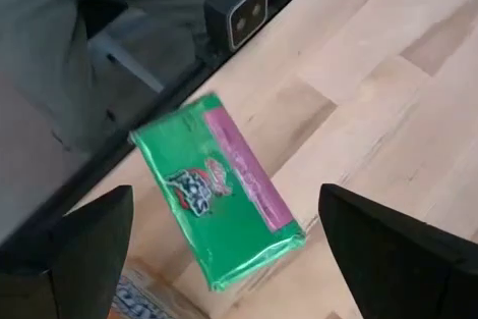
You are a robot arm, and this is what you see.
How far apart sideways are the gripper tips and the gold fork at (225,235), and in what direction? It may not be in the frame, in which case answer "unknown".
unknown

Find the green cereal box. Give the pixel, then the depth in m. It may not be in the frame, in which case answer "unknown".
(217,197), 0.135 m

